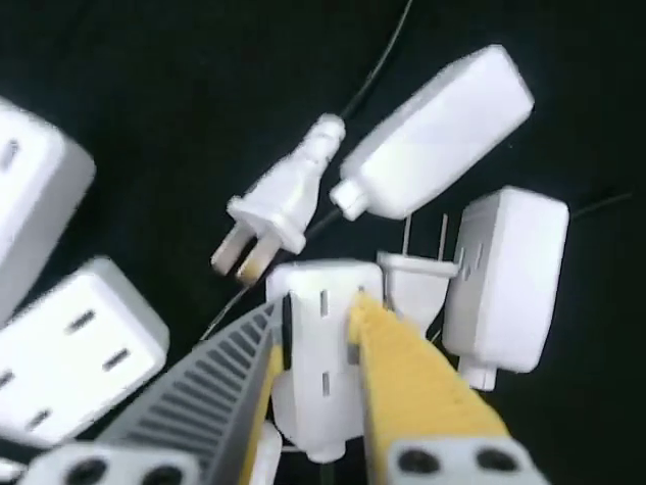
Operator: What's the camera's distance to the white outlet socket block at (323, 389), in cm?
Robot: around 12.2 centimeters
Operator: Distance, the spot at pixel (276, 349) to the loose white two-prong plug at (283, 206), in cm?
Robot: around 3.6 centimeters
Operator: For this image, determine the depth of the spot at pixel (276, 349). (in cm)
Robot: around 11.5 centimeters
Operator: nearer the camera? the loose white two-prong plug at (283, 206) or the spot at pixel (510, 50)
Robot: the loose white two-prong plug at (283, 206)
